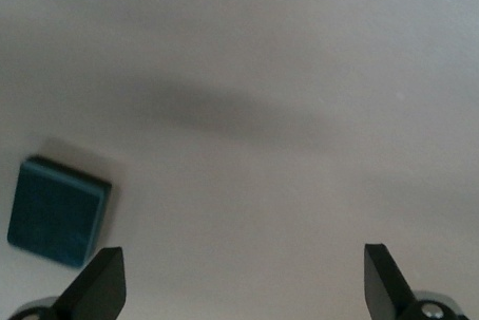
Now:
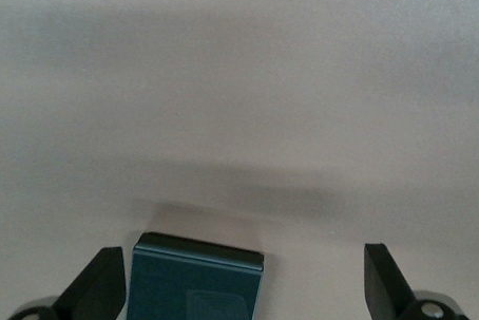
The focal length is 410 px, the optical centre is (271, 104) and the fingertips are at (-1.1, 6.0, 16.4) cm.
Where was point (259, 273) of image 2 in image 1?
[100, 196]
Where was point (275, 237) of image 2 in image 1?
[121, 174]
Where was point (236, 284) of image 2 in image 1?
[85, 200]
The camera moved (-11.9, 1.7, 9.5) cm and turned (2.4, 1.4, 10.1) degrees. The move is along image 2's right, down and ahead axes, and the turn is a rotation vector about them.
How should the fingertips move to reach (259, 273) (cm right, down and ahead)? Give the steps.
Match in image 1: (100, 196)
Lens distortion: small
With the camera's turn undone = (100, 196) rotated by (-2.4, -1.4, -10.1) degrees = (107, 245)
Parallax in x = 107 - 259 = -152 px
Pixels from centre = 107 - 271 = -164 px
Depth = (focal length * move right - pixels from centre * move ahead) / parallax = (410 * (-11.9) - (-164) * 9.5) / (-152) = (-4879 - (-1558)) / (-152) = -3321 / (-152) = 21.8 cm
Right of the camera = (x - centre x) * depth / focal length = (259 - 271) * 21.8 / 410 = -0.6 cm
Down from the camera = (y - centre y) * depth / focal length = (273 - 104) * 21.8 / 410 = 9.0 cm
From the fingertips = (right, down, depth) - fingertips = (-0.6, 9.0, 21.8) - (-1.1, 6.0, 16.4) = (0.5, 3.0, 5.4) cm
Between the fingers? no
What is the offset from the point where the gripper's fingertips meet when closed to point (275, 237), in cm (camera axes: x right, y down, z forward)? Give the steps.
Match in image 1: (121, 174)
Lens distortion: small
With the camera's turn undone = (121, 174) rotated by (-2.4, -1.4, -10.1) degrees = (125, 219)
Parallax in x = 125 - 275 = -150 px
Pixels from centre = 125 - 271 = -146 px
Depth = (focal length * move right - pixels from centre * move ahead) / parallax = (410 * (-11.9) - (-146) * 9.5) / (-150) = (-4879 - (-1387)) / (-150) = -3492 / (-150) = 23.3 cm
Right of the camera = (x - centre x) * depth / focal length = (275 - 271) * 23.3 / 410 = 0.2 cm
Down from the camera = (y - centre y) * depth / focal length = (237 - 104) * 23.3 / 410 = 7.6 cm
From the fingertips = (right, down, depth) - fingertips = (0.2, 7.6, 23.3) - (-1.1, 6.0, 16.4) = (1.3, 1.6, 6.9) cm
Between the fingers? no
